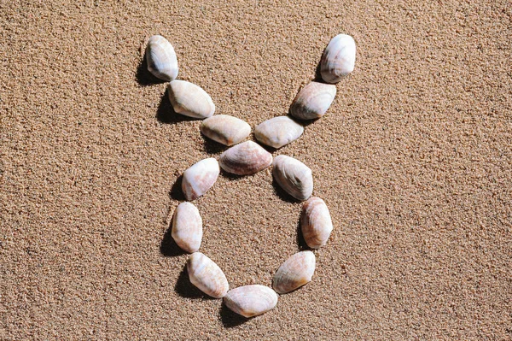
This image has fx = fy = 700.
Prompt: what depth is the shell arrangement at
A. 428 millimeters B. 200 millimeters
Response: A

Prompt: I need to know: is the speckled shell at (245, 159) over 210 millimeters from the camera?
A. Yes B. No
Response: A

Prompt: How far away does the seashell at (251, 300) sit from the point where this was shot?
A. 425 millimeters B. 196 millimeters
Response: A

Prompt: What's the range from the camera to the surface at (55, 96)?
A. 857 millimeters B. 606 millimeters C. 1210 millimeters D. 429 millimeters
Response: D

Prompt: I'd like the distance from the camera to the surface at (118, 258).
A. 429 millimeters B. 774 millimeters
Response: A

Prompt: Where along the depth axis is the surface at (456, 144), counting from the camera?
A. 737 millimeters B. 437 millimeters
Response: B

Prompt: Depth estimate for the surface at (221, 132), please.
A. 426 millimeters B. 268 millimeters C. 677 millimeters
Response: A

